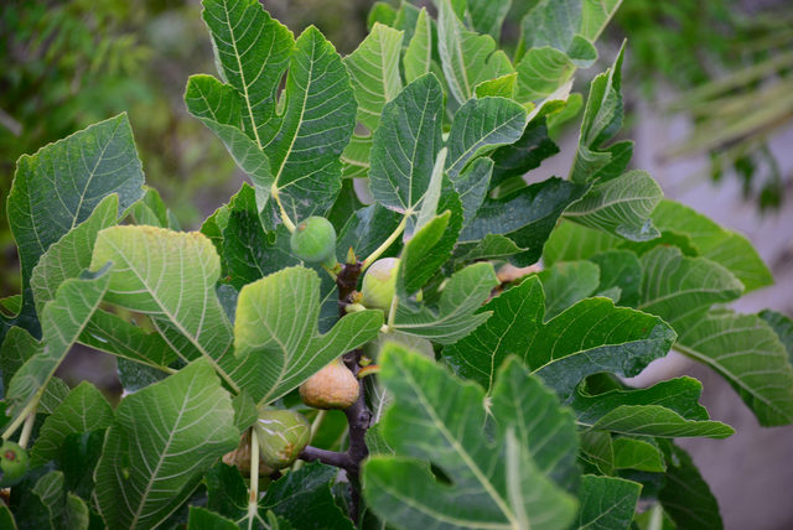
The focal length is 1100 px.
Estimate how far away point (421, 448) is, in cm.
57.5
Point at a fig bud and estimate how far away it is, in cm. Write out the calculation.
Position in the image: (281, 436)
Endpoints: (275, 468), (286, 410)
Apparent size = sqrt((286 - 275)^2 + (468 - 410)^2) = 59 px
True size: about 3.9 cm
Distance = focal length * true size / apparent size = 1100 * 3.9 / 59 = 72.7 cm
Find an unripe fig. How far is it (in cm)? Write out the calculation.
Position in the image: (331, 388)
Endpoints: (300, 395), (357, 380)
Apparent size = sqrt((357 - 300)^2 + (395 - 380)^2) = 59 px
True size: about 3.9 cm
Distance = focal length * true size / apparent size = 1100 * 3.9 / 59 = 72.7 cm
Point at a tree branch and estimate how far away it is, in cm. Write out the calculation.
Position in the image: (326, 457)
Endpoints: (300, 452), (351, 462)
Apparent size = sqrt((351 - 300)^2 + (462 - 452)^2) = 52 px
True size: about 3.6 cm
Distance = focal length * true size / apparent size = 1100 * 3.6 / 52 = 76.2 cm
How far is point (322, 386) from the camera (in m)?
0.720
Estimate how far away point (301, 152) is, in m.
0.748
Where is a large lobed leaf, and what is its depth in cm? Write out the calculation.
Position in the image: (560, 339)
Endpoints: (444, 352), (674, 337)
Apparent size = sqrt((674 - 444)^2 + (352 - 337)^2) = 230 px
True size: about 15.6 cm
Distance = focal length * true size / apparent size = 1100 * 15.6 / 230 = 74.6 cm
